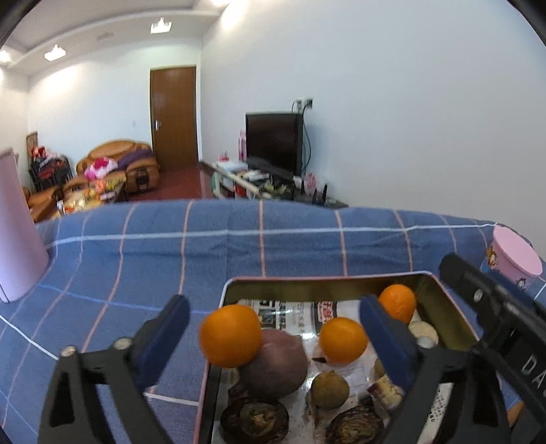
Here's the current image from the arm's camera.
more remote of pixel column 349, row 294 and pixel column 169, row 319:
pixel column 349, row 294
camera proximity pixel column 165, row 89 vs pixel column 305, row 75:
pixel column 305, row 75
closest to lens, pixel column 375, row 318 or pixel column 318, row 125:
pixel column 375, row 318
sensor-to-pixel column 315, row 58 distance (m):
1.2
d(pixel column 375, row 318, pixel column 315, row 58) (m):
1.7
